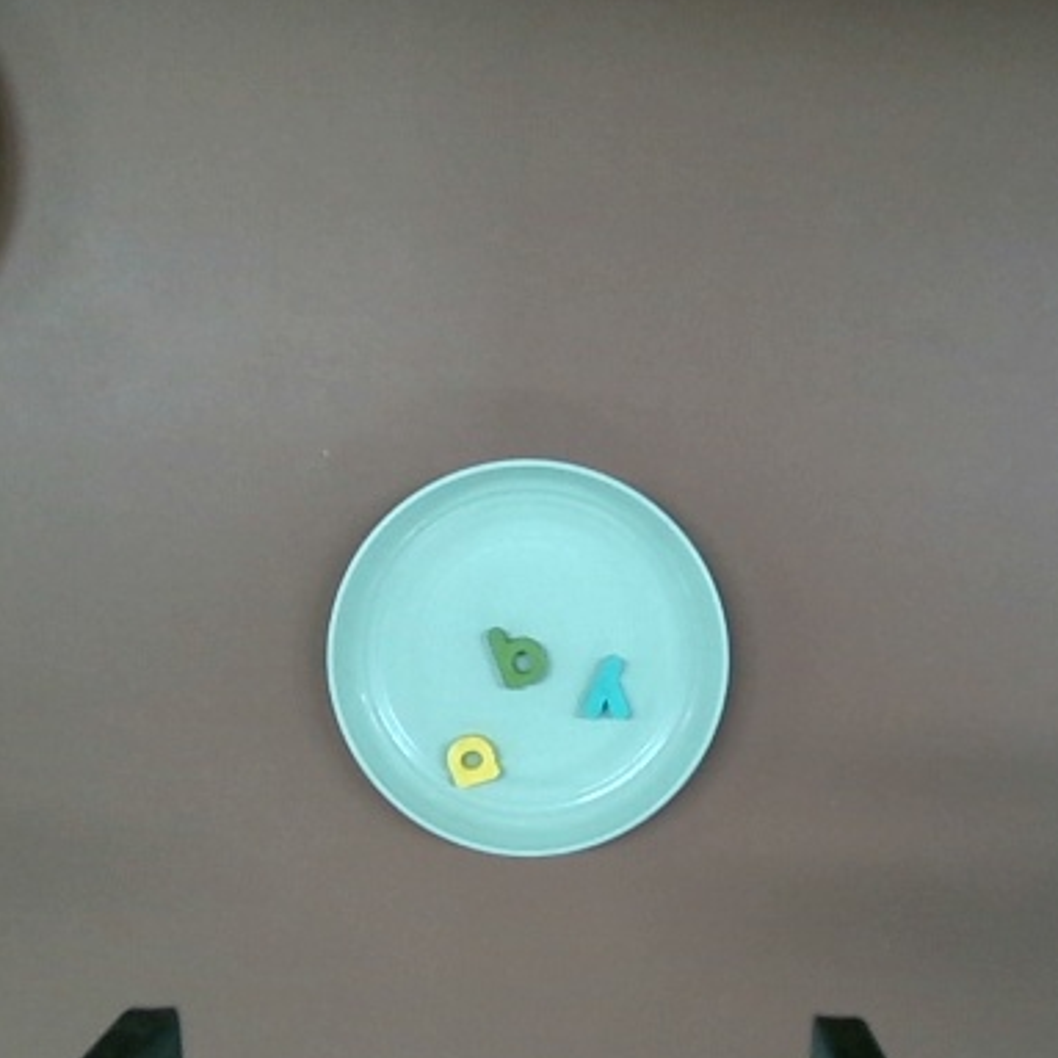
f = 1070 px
width of the blue plate located at (548, 551)?
A) 0.198 m
B) 0.310 m
A

How far does the camera sit from the blue plate located at (548, 551)?
A) 0.178 m
B) 0.311 m
C) 0.102 m
D) 0.541 m
D

